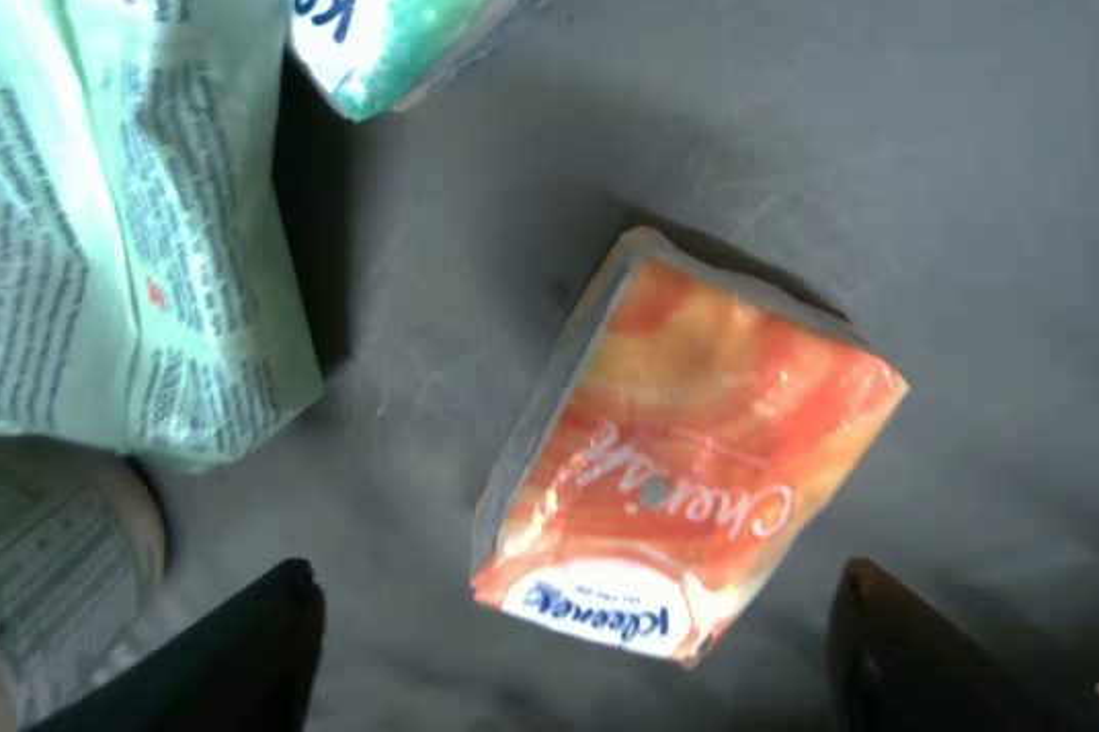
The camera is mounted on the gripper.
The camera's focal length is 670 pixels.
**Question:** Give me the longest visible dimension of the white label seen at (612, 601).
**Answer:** around 31 mm

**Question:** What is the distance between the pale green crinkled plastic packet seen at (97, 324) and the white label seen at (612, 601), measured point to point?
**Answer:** around 99 mm

